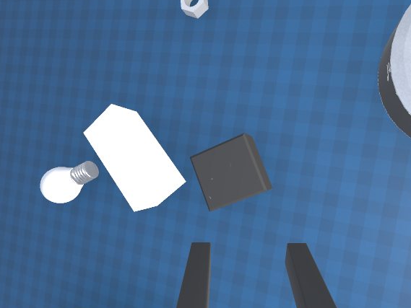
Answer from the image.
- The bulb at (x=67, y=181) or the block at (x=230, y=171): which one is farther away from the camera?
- The bulb
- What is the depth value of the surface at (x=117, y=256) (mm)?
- 211 millimetres
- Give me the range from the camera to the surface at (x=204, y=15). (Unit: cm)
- 19.3 centimetres
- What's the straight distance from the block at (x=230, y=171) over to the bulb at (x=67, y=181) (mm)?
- 121 millimetres
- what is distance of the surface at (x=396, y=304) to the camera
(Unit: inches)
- 5.7 inches
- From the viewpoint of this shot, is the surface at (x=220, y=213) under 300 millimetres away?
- Yep
